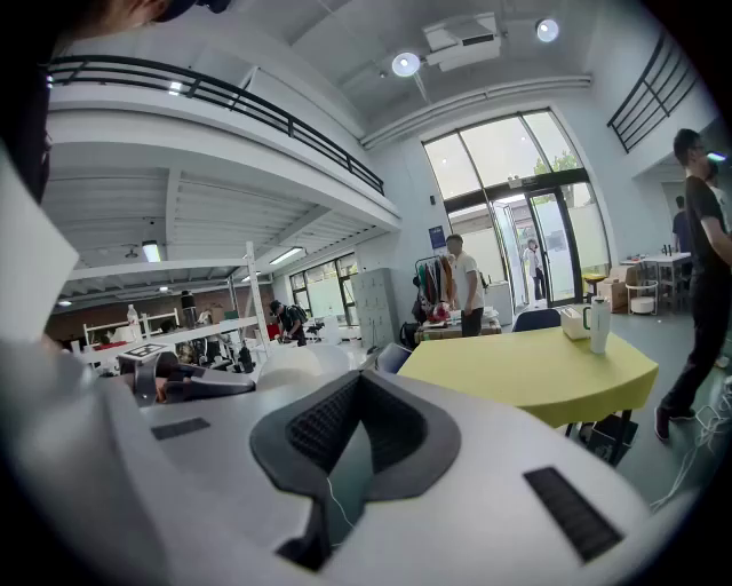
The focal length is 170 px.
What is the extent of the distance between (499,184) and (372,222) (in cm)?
284.8

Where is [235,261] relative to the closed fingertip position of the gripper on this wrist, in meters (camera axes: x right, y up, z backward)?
(-0.913, 0.248, -0.966)

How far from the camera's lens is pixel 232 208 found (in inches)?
77.38

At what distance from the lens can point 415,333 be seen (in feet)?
8.865

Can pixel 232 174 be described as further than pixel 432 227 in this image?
No

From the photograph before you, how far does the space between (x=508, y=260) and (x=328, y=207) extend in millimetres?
3525

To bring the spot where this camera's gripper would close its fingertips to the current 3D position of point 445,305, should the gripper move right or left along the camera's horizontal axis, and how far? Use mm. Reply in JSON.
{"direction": "right", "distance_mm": 1340}

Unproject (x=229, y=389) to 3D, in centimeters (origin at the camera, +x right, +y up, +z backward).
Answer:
(-15.8, -12.0, -15.7)

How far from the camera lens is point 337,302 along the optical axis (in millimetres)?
5460

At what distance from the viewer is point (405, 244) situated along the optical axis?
3787 millimetres

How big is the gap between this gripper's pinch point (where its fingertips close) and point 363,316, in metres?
4.084

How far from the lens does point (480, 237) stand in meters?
3.165

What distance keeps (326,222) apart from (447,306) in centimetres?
272.0

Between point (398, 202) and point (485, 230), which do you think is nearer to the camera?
point (485, 230)

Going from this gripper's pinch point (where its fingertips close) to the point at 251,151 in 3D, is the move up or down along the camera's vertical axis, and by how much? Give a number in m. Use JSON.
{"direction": "up", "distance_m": 1.239}

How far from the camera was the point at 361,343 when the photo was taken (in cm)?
432.3

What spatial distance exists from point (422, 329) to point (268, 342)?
2.268 metres

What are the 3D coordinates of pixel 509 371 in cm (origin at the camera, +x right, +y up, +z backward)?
(63.3, -35.8, -57.1)

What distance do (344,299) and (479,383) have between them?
4.857 meters

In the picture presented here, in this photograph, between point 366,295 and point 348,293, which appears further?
point 348,293

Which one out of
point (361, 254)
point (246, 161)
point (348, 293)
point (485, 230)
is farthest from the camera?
point (348, 293)

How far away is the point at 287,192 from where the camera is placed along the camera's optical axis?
1653mm

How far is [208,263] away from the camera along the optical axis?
950mm

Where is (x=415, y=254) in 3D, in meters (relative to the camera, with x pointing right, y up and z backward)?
(1.166, 0.748, -3.681)

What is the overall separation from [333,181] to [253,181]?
101.8 cm

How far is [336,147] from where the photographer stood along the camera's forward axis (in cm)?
250.7

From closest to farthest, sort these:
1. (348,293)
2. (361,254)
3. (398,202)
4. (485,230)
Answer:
(485,230)
(398,202)
(361,254)
(348,293)
